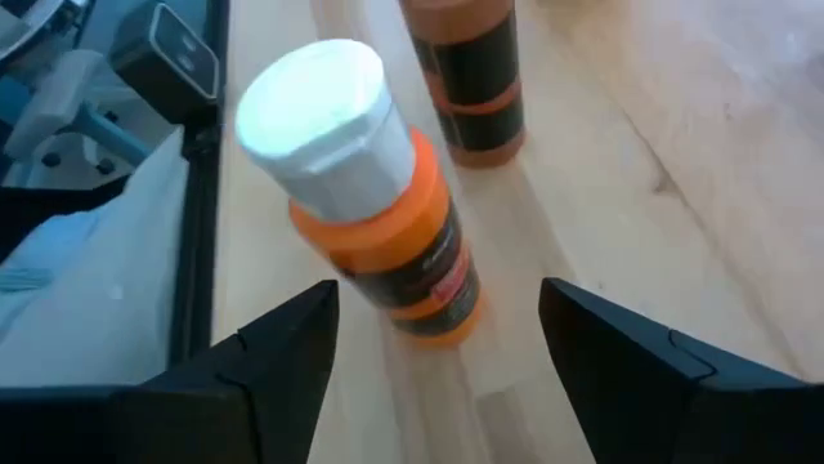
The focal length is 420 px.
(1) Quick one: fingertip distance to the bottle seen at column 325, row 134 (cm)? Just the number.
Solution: 6.2
